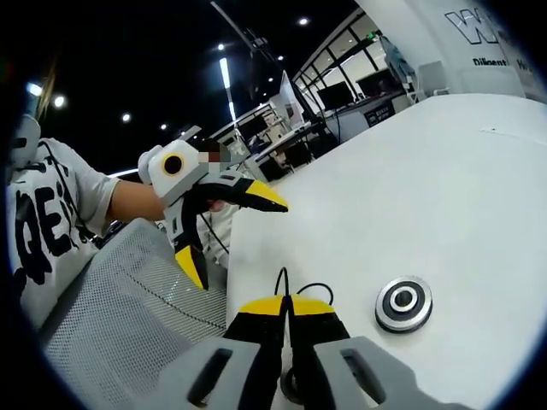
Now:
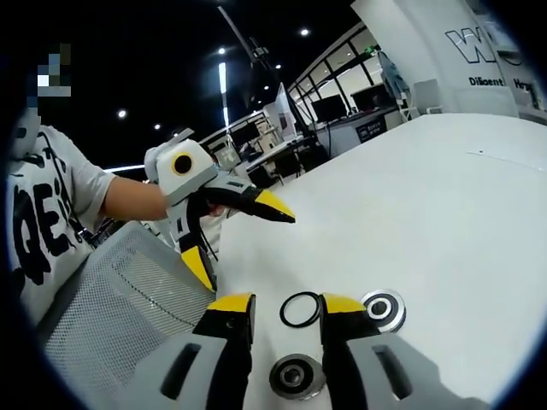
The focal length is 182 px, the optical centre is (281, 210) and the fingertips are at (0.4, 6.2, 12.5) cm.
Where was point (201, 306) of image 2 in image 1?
[214, 303]
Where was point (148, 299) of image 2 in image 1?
[159, 297]
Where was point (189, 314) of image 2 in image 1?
[203, 312]
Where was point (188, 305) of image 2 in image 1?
[203, 302]
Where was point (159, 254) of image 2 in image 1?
[168, 252]
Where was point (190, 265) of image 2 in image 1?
[182, 264]
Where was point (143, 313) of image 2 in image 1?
[153, 311]
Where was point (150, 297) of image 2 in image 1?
[162, 296]
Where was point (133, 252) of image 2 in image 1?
[142, 250]
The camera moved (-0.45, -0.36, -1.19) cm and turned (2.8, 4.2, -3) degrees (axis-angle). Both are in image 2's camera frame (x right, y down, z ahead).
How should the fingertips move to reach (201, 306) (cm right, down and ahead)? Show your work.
In image 1: (214, 303)
Lens distortion: too large to triangulate
Depth ≈ 23.1 cm
Right of the camera ≈ -12.3 cm
Down from the camera ≈ 14.7 cm
Offset = (right, down, depth) - fingertips = (-12.3, 14.7, 23.1) - (0.4, 6.2, 12.5) = (-12.7, 8.5, 10.6) cm
Between the fingers? no
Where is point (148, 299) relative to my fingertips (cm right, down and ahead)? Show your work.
In image 1: (159, 297)
Lens distortion: too large to triangulate
Depth ≈ 16.7 cm
Right of the camera ≈ -17.3 cm
Down from the camera ≈ 11.6 cm
Offset = (right, down, depth) - fingertips = (-17.3, 11.6, 16.7) - (0.4, 6.2, 12.5) = (-17.7, 5.4, 4.2) cm
Between the fingers? no
